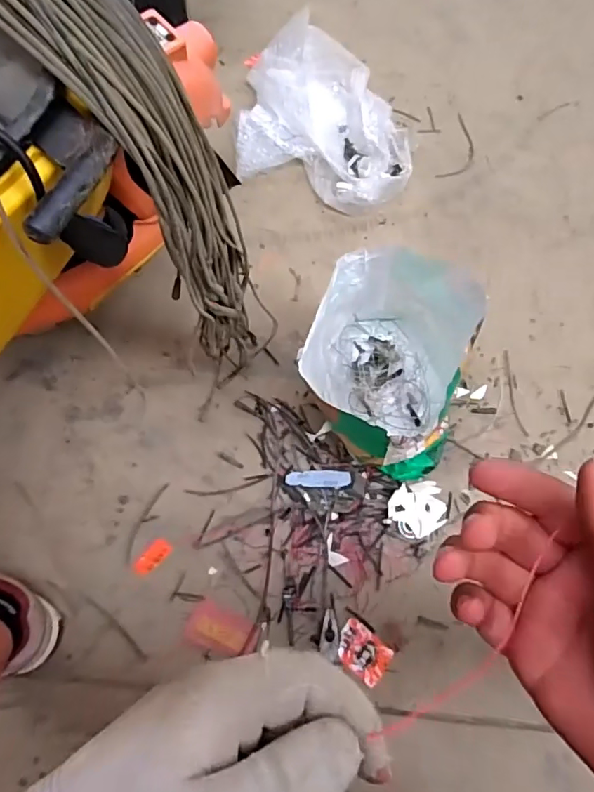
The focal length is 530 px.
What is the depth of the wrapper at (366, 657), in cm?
69.4
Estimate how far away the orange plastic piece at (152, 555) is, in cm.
70.9
